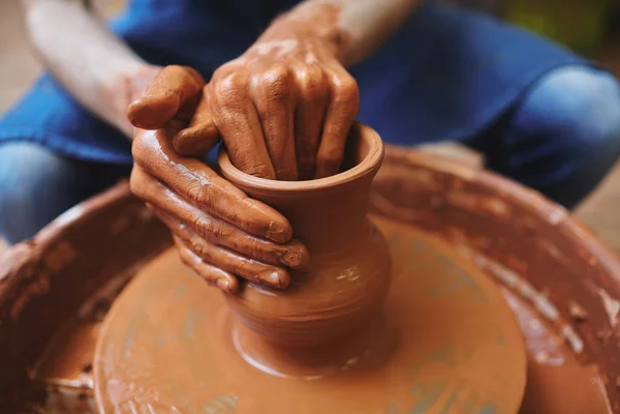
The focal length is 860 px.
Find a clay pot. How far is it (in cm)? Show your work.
Pixel: (330, 248)
Edge pixels: (299, 346), (357, 124)
Apparent size = √((357 − 299)² + (346 − 124)²) = 229 px
Physical size ≈ 13.5 cm
Distance = focal length × physical size / apparent size = 860 × 13.5 / 229 = 50.7 cm
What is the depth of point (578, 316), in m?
0.628
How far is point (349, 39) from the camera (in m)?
0.690
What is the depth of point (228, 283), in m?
0.506
